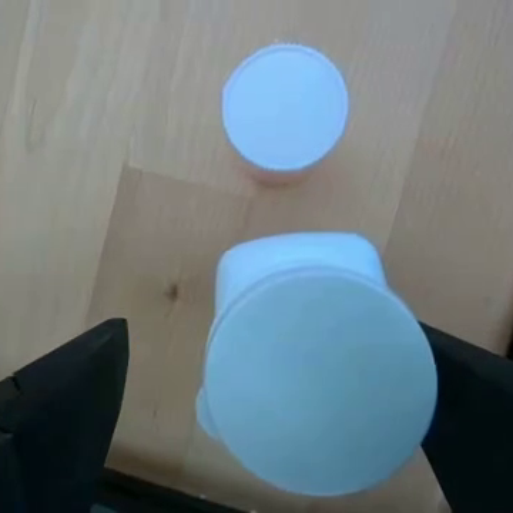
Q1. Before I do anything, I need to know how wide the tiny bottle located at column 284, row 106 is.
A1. about 2.6 cm

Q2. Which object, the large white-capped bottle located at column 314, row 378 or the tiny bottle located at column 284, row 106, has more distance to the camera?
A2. the tiny bottle

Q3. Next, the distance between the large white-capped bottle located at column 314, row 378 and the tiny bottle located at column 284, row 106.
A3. about 5.5 cm

